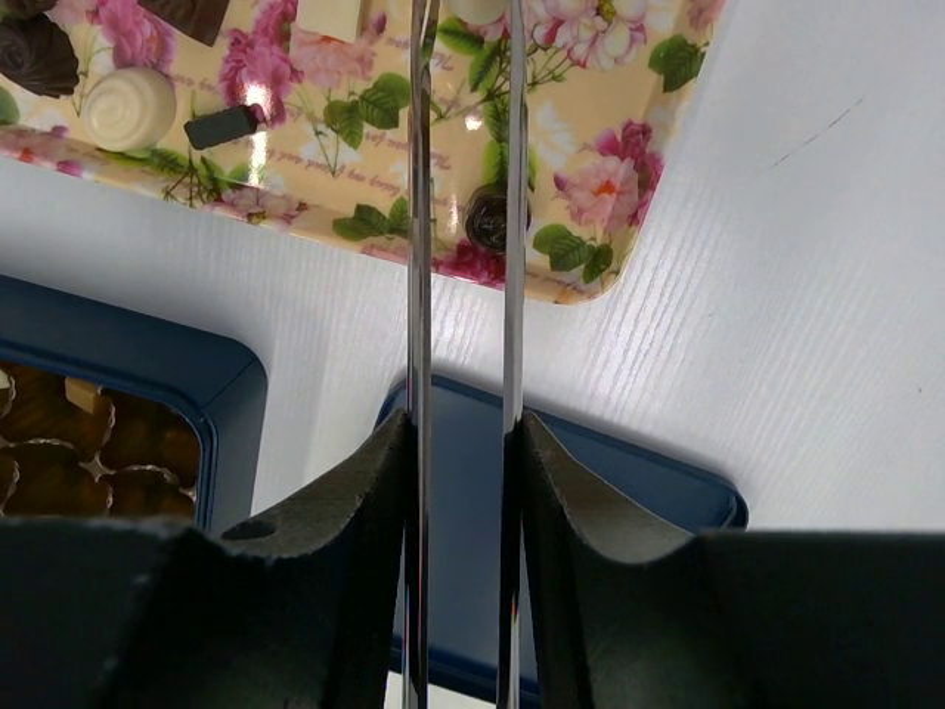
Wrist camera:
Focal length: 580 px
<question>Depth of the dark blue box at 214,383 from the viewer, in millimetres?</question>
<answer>235 mm</answer>
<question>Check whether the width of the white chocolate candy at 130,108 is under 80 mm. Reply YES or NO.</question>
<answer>YES</answer>
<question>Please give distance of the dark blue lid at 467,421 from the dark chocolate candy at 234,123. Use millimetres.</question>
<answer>159 mm</answer>
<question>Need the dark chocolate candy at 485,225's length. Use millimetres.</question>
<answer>25 mm</answer>
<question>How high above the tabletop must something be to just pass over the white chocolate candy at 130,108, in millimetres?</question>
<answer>15 mm</answer>
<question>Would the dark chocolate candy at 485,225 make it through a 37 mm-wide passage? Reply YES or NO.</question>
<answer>YES</answer>
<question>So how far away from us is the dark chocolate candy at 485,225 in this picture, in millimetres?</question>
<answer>230 mm</answer>
